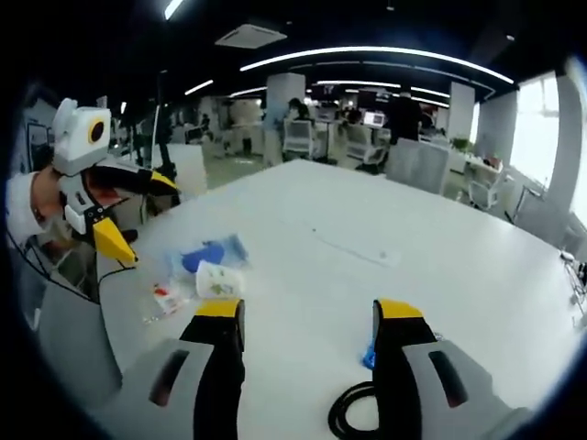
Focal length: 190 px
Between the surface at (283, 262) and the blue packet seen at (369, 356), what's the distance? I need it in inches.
~10.6 in
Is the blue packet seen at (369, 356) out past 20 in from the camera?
No.
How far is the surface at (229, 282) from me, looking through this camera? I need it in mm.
The depth is 307 mm.
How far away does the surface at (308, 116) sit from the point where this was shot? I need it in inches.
118.3 in from the camera.
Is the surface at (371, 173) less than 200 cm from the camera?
No.
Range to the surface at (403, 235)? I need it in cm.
It's about 51.4 cm away.
